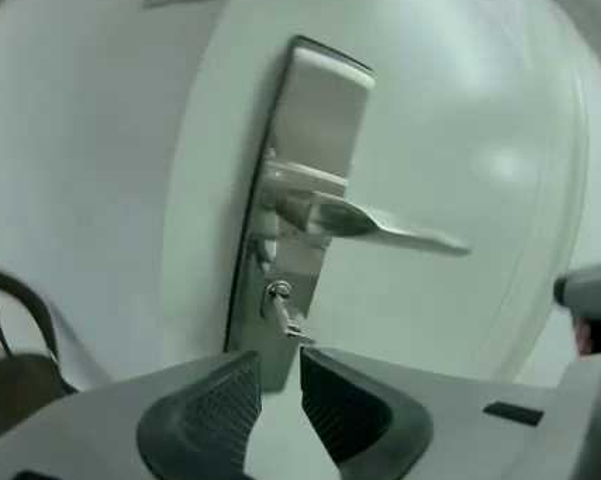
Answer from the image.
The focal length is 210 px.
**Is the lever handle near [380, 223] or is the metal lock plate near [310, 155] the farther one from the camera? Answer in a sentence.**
Ranking the lever handle near [380, 223] and the metal lock plate near [310, 155] by depth, the farther comes out as the metal lock plate.

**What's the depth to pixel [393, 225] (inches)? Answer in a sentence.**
The estimated depth of pixel [393, 225] from the camera is 4.1 inches.

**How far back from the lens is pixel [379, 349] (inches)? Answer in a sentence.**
From where the picture was taken, pixel [379, 349] is about 8.9 inches away.

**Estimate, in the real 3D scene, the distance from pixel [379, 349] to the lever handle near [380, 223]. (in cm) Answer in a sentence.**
The segment joining pixel [379, 349] and the lever handle near [380, 223] has a length of 19.0 centimetres.

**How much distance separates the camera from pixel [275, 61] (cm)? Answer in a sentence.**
Pixel [275, 61] is at a depth of 12.6 centimetres.

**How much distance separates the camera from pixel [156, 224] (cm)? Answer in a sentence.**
In camera coordinates, pixel [156, 224] has a depth of 13.2 centimetres.

